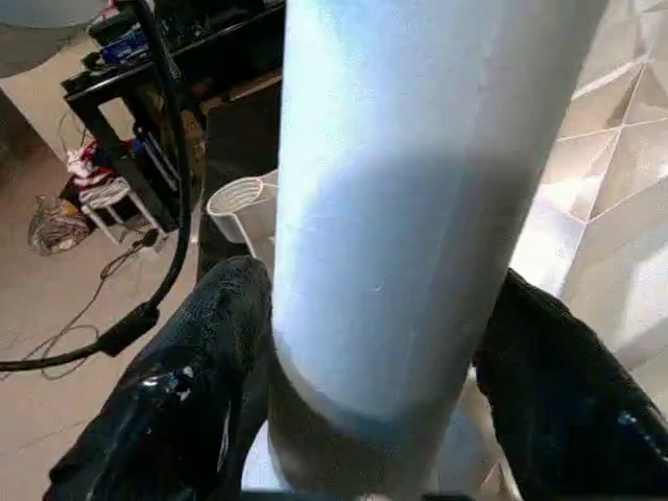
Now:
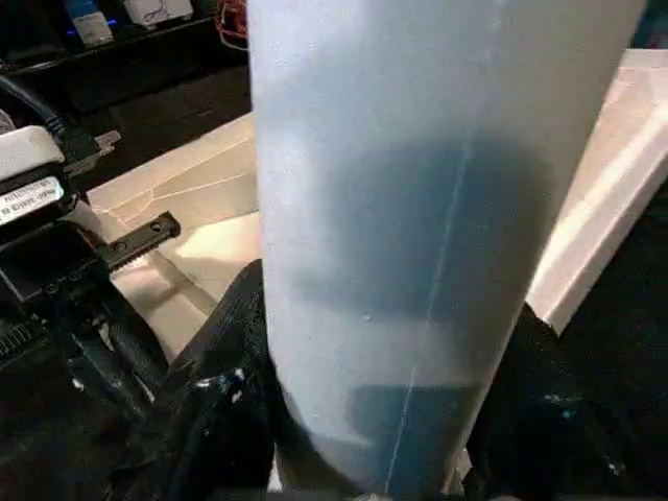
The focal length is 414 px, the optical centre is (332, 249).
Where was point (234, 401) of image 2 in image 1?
on the gripper
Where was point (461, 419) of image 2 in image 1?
on the gripper
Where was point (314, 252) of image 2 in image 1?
moved
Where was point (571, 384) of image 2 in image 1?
on the gripper
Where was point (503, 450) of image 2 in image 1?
on the gripper
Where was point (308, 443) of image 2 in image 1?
on the gripper
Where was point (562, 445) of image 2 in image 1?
on the gripper
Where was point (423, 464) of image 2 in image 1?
on the gripper
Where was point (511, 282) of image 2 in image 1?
on the gripper
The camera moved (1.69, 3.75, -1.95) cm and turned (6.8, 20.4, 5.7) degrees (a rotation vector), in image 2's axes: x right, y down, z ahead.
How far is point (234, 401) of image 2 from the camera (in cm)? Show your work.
In image 1: it moves with the camera, so can't triangulate
Depth by eye: about 6.5 cm
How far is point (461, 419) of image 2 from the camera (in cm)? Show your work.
In image 1: it moves with the camera, so can't triangulate
Depth by eye: about 6.8 cm
